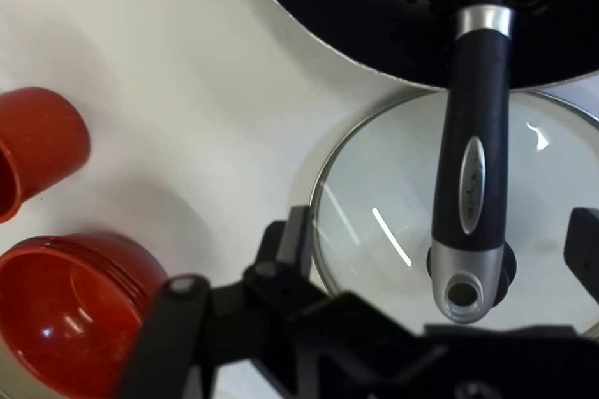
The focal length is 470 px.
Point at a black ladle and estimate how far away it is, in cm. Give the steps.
Location: (477, 111)
Edges: (442, 131), (508, 132)
Size in pixels = √((508 − 442)² + (132 − 131)²) = 66 px
Physical size ≈ 2.6 cm
Depth = focal length × physical size / size in pixels = 470 × 2.6 / 66 = 18.5 cm
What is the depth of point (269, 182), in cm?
37.0
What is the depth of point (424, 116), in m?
0.322
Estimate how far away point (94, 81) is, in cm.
36.6
